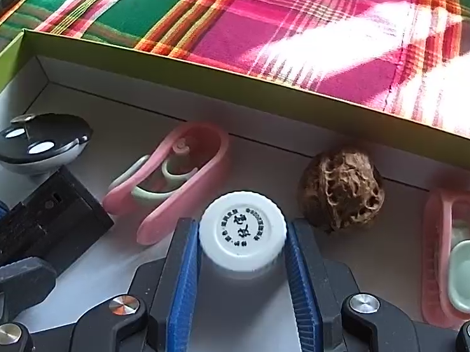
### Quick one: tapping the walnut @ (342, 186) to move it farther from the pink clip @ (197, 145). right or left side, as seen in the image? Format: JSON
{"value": "left"}

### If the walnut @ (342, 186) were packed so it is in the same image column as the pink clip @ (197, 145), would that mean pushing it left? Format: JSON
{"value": "yes"}

